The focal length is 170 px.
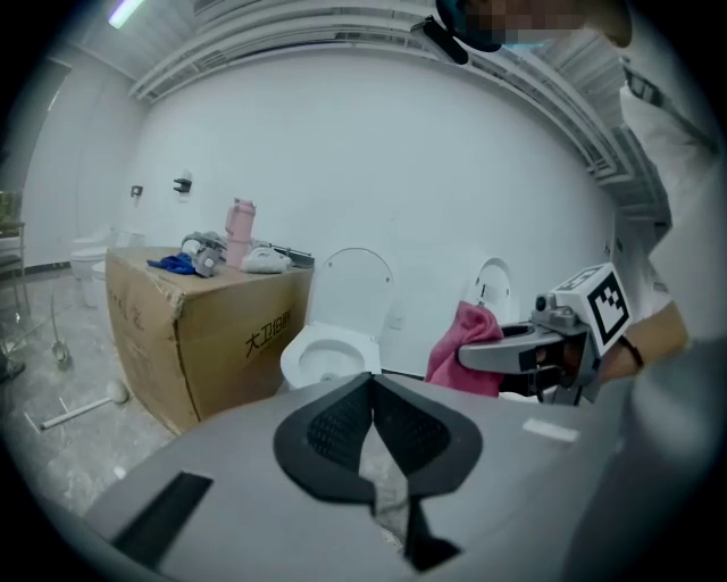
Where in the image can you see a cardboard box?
(192,331)

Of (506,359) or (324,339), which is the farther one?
(324,339)

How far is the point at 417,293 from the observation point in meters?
1.025

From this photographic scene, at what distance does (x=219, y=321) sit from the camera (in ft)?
1.132

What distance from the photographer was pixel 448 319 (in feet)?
3.430

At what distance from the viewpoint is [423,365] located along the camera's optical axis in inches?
43.03

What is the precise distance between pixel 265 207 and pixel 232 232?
559 mm

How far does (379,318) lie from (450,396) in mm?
731

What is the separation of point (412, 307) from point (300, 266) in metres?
0.718

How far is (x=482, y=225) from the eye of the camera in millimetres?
932

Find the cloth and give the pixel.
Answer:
[465,325]

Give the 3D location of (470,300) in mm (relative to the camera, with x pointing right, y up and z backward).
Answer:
(625, -60, -916)

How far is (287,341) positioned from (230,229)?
595 millimetres

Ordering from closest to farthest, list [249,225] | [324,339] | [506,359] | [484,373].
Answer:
1. [506,359]
2. [484,373]
3. [249,225]
4. [324,339]

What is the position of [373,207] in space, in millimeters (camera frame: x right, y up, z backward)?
(49, 488, -946)

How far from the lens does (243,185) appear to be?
0.938m

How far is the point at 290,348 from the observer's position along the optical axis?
0.588 metres

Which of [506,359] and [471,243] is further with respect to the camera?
[471,243]

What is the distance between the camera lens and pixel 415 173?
0.897 metres
